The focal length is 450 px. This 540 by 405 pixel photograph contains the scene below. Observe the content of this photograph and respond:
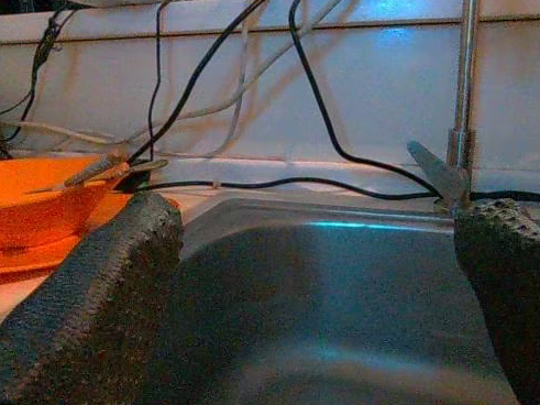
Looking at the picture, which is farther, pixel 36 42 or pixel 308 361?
pixel 36 42

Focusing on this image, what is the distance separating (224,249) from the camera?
42.9 cm

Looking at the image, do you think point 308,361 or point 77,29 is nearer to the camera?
point 308,361

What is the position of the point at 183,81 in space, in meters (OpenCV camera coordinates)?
(-0.107, -0.150, 0.550)

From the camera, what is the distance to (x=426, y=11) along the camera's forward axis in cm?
42.7

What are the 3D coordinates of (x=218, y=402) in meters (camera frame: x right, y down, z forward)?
(-0.047, 0.183, 0.417)

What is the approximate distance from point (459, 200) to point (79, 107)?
1.671 feet

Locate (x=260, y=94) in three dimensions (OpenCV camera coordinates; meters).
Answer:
(-0.011, -0.128, 0.521)

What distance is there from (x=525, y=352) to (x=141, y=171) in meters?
0.527

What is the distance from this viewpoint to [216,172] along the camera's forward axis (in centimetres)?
57.3

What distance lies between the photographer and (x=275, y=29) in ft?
1.605

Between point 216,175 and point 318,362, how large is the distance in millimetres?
257

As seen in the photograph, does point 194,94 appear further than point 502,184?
Yes

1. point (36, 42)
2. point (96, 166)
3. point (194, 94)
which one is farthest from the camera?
point (36, 42)

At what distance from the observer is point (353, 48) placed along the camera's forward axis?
1.531 ft

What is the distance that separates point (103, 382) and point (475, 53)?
16.76 inches

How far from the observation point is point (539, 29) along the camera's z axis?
0.409m

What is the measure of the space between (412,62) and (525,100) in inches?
4.72

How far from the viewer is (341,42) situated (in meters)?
0.470

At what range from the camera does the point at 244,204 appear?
1.645 ft

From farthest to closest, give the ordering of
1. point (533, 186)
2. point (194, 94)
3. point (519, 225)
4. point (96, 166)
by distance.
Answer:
1. point (194, 94)
2. point (533, 186)
3. point (96, 166)
4. point (519, 225)

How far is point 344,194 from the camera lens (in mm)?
514

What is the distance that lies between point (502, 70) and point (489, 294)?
1.378 feet
